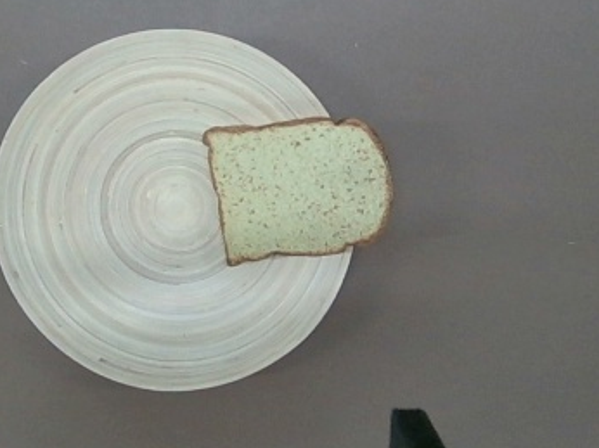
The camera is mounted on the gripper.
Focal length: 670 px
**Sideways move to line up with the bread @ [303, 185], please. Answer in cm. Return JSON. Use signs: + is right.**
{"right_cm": 6.2}

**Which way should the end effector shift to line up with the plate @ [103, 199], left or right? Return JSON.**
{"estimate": "left"}

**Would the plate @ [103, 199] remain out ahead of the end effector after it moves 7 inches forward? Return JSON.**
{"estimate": true}

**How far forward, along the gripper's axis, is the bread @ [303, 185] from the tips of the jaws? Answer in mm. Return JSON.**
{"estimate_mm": 368}

